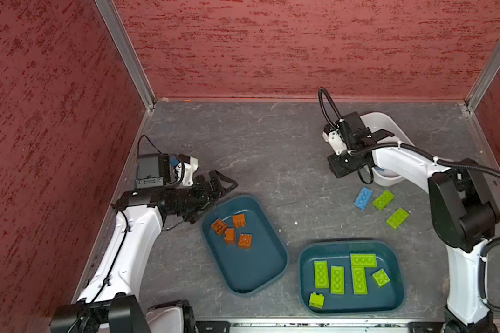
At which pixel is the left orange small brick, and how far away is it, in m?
(220, 227), 0.904 m
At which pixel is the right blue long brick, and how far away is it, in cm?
(365, 194), 100.2 cm
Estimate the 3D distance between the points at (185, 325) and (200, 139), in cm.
59.9
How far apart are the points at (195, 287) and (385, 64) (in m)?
0.886
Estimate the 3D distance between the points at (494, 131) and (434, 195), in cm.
75.9
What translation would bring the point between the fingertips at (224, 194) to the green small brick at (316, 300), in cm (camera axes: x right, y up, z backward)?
22.4, -23.8, 4.9
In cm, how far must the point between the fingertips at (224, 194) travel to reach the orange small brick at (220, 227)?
12.4
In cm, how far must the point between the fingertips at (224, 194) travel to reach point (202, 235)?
12.4
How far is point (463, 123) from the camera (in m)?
1.204
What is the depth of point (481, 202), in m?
0.569
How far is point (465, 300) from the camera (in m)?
0.628
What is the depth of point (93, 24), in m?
0.948
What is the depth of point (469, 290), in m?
0.608
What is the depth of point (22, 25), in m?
0.695
